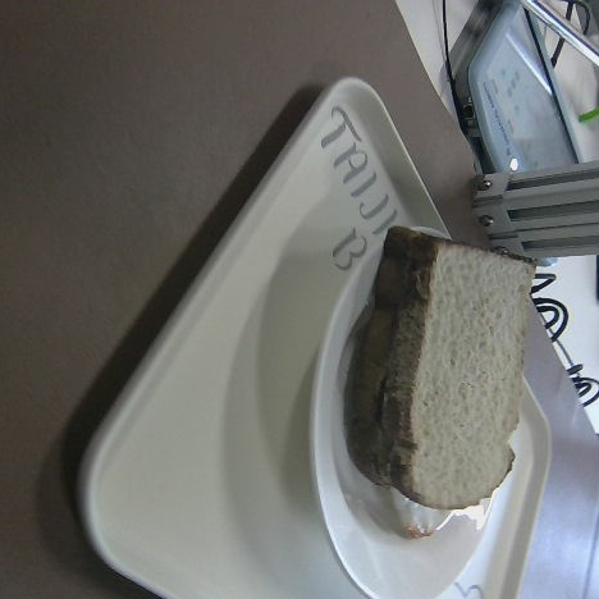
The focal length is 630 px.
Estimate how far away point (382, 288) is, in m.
0.32
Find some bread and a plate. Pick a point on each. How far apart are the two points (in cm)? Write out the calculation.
Bread: at (433, 412), depth ≈ 30.5 cm
Plate: at (412, 572), depth ≈ 33.2 cm
Difference in the image plane ≈ 9.0 cm
Depth difference = 33.2 - 30.5 = 2.7 cm
Total distance = √(difference in the image plane² + depth difference²) = √(9.0² + 2.7²) = 9.4 cm
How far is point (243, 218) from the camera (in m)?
0.27
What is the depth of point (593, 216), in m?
0.43
